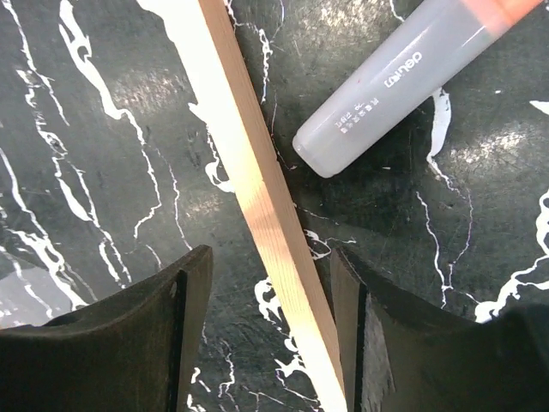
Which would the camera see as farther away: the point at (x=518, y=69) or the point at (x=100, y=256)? The point at (x=100, y=256), it's more distant.
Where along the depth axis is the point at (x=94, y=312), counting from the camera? The point at (x=94, y=312) sits about 0.082 metres away.
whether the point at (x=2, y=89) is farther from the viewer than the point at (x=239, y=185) yes
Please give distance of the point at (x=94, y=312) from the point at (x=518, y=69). Roughly 0.144 metres.
